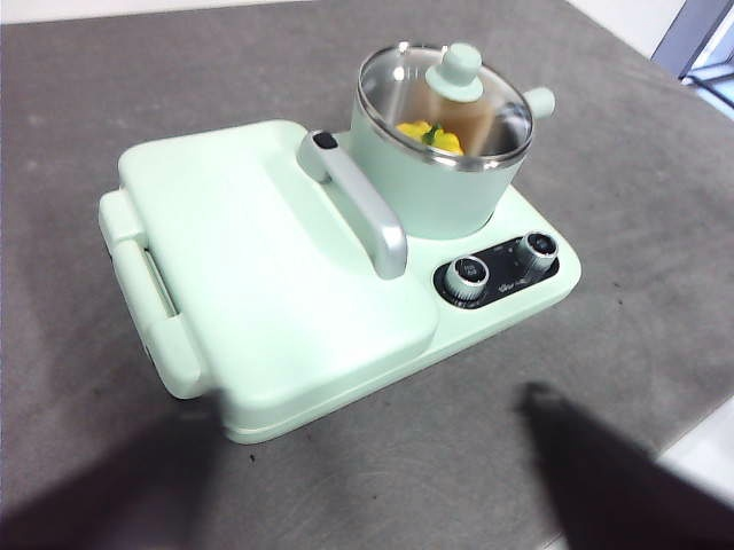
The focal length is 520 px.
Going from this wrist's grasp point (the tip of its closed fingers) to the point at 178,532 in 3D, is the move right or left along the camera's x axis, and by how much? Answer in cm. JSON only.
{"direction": "left", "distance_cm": 3.9}

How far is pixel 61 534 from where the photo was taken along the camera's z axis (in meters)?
0.069

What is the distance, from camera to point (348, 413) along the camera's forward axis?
40.6 centimetres

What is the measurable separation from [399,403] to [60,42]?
58.9cm

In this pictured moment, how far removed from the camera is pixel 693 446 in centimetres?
44.9

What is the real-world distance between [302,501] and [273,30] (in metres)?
0.641

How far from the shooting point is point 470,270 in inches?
16.84

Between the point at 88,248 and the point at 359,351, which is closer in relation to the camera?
the point at 359,351

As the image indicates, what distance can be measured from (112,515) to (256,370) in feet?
0.789

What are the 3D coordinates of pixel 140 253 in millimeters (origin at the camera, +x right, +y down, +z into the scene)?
(-167, -16, 373)

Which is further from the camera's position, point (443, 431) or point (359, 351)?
point (443, 431)

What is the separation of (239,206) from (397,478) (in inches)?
9.25

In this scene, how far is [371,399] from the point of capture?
0.418 meters

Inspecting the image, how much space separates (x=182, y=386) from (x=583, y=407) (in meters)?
0.330

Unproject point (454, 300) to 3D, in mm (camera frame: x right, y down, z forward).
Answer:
(64, 20, 419)

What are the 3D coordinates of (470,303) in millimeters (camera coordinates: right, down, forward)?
(77, 22, 421)

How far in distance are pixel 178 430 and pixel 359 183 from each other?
30.6 cm

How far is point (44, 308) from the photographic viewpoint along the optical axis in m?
0.412

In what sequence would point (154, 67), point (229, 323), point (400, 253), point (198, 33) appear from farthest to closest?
point (198, 33) → point (154, 67) → point (400, 253) → point (229, 323)

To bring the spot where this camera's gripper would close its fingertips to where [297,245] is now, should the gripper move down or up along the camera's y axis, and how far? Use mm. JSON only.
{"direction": "up", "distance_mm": 52}

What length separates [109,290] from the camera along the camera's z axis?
43.3 centimetres

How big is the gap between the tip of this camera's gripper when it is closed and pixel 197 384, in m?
0.228

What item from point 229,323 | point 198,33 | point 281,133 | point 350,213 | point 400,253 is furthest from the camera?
point 198,33

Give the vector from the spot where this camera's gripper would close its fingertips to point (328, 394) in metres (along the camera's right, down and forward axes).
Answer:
(-0.032, 0.049, 0.218)

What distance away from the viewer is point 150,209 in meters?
0.381

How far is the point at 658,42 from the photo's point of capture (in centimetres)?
154.8

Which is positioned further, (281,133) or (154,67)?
(154,67)
